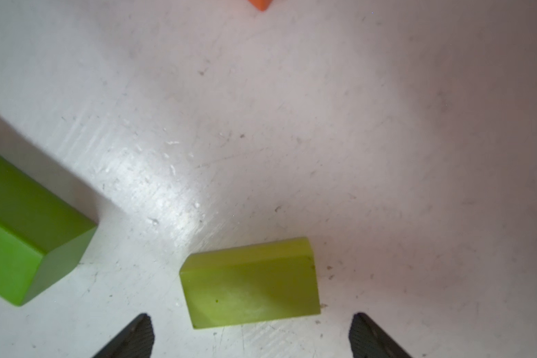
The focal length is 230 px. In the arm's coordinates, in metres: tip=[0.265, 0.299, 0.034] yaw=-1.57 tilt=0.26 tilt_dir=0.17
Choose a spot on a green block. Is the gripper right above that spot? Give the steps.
Green block: pixel (255, 283)
Where the gripper would land: (258, 307)
Gap right in the image ≈ -0.001 m
Gap up in the image ≈ 0.012 m
Image right, in the arm's axes = (cos(yaw), sin(yaw)) = (cos(-1.57), sin(-1.57)) = (0.001, -1.000)
Image up, in the arm's axes = (-sin(yaw), cos(yaw)) = (1.000, 0.001)
Move = gap right × image right + gap up × image up = -0.001 × (0.001, -1.000) + 0.012 × (1.000, 0.001) = (0.012, 0.001) m
Target = tip + move = (0.265, 0.299) + (0.012, 0.001) = (0.277, 0.300) m
Distance to move = √(0.012² + 0.001²) = 0.012 m
Lined up (within 0.02 m)? 0.012 < 0.02, so yes
